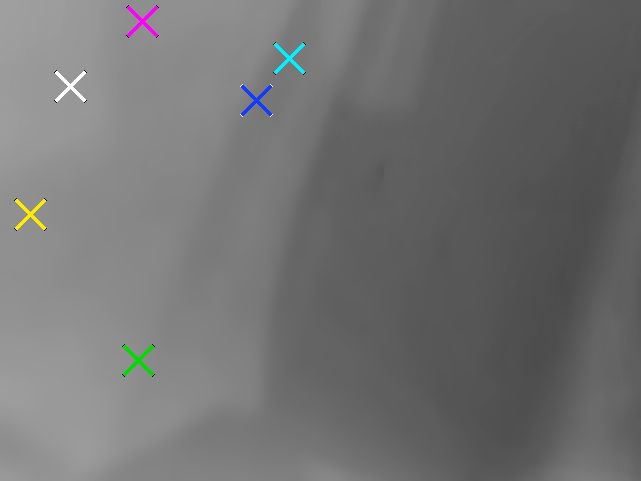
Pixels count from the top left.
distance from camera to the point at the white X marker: 174 mm
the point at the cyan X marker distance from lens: 192 mm
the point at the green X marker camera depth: 180 mm
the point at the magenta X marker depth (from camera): 179 mm
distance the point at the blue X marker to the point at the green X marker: 57 mm
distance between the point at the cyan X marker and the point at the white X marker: 44 mm
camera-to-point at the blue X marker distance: 190 mm
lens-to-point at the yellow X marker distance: 170 mm
